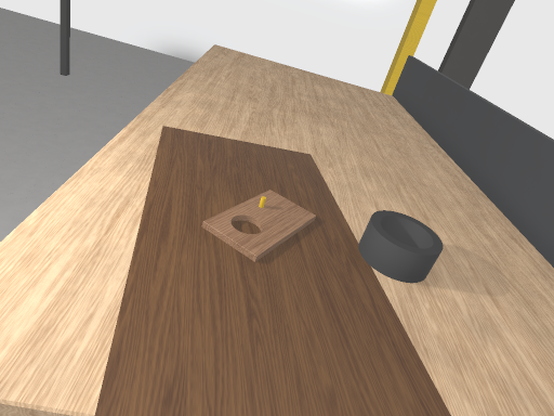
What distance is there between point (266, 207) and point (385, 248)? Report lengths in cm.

17.7

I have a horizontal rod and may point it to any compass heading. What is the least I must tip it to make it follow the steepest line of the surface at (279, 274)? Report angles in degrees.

0

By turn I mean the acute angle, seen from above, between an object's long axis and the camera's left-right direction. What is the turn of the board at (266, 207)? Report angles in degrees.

56

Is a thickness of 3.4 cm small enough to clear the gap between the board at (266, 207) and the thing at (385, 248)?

yes

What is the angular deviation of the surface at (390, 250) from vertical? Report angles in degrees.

0

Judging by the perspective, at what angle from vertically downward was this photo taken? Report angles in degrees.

61

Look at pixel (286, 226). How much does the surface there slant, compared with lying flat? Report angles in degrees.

1

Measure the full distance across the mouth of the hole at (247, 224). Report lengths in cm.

4.4

